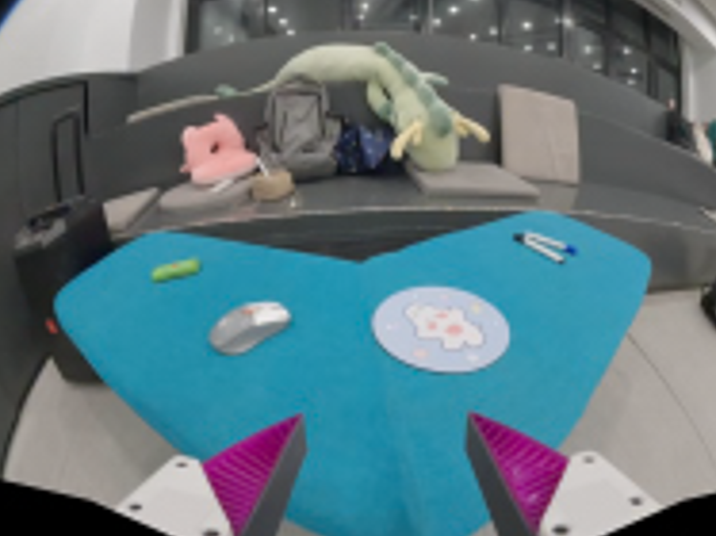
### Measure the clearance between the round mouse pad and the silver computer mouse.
12 centimeters

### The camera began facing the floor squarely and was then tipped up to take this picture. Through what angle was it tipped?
62 deg

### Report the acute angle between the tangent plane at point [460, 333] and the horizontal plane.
2 deg

